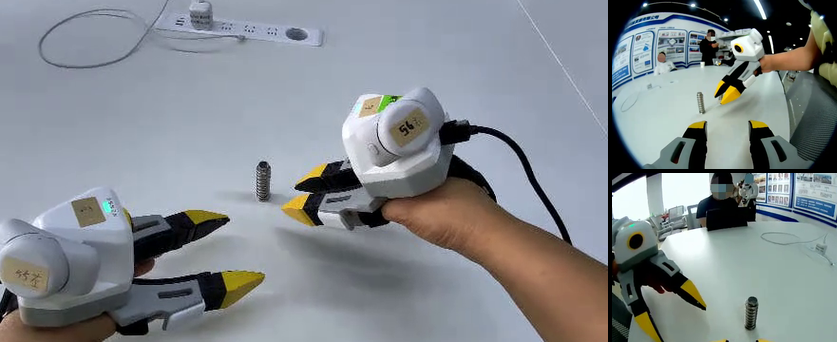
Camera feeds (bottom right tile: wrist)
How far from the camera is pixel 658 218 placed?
3.753m

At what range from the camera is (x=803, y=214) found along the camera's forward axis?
84.46 inches

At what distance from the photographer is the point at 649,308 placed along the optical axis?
0.197 meters

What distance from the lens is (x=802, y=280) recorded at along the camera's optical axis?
0.228 meters

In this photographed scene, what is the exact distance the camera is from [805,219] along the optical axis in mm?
2111

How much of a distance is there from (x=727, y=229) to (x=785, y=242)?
30.9cm

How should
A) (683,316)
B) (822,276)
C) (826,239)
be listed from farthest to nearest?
(826,239) → (822,276) → (683,316)

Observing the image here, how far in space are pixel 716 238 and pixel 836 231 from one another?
2.158m

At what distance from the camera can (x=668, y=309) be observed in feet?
0.637

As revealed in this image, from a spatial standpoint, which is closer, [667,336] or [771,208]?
[667,336]

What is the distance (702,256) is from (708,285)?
14.2 centimetres

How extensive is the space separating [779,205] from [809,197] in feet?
3.546

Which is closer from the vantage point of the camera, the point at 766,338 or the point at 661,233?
the point at 766,338

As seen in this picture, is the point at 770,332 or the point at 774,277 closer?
the point at 770,332

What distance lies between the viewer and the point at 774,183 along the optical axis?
2821mm

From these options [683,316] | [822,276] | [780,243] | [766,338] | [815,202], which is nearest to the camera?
[766,338]

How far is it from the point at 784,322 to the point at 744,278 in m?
0.129

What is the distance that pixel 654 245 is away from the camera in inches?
6.72

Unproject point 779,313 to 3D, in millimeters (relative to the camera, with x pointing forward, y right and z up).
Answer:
(164, 87, -87)

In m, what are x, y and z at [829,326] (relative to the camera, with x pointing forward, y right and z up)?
(0.117, 0.170, -0.104)

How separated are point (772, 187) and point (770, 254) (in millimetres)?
3538

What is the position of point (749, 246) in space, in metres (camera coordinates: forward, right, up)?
(0.411, 0.086, 0.040)

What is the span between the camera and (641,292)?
0.140 m
